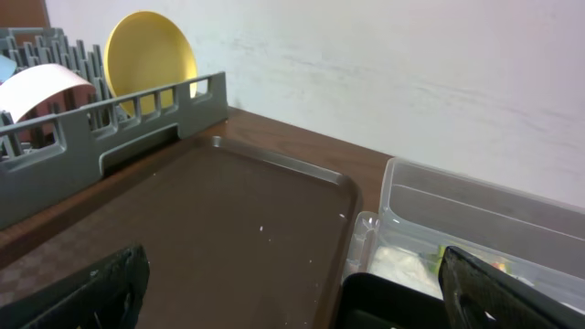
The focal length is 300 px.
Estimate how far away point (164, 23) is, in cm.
48.2
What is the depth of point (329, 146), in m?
0.602
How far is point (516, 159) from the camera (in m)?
0.521
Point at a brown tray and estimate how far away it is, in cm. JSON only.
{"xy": [239, 216], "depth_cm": 37.5}
